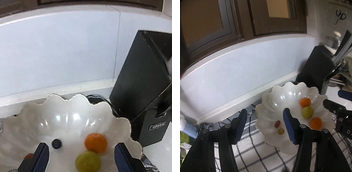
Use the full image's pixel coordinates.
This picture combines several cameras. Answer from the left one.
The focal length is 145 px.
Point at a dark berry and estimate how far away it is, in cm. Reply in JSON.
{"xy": [57, 143], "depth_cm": 29.8}
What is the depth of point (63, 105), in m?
0.33
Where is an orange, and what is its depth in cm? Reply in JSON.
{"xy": [95, 142], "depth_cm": 27.3}
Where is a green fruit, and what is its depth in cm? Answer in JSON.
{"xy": [87, 162], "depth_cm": 24.1}
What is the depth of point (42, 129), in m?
0.32
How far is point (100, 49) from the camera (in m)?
0.32
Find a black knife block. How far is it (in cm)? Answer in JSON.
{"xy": [145, 85], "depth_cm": 21.3}
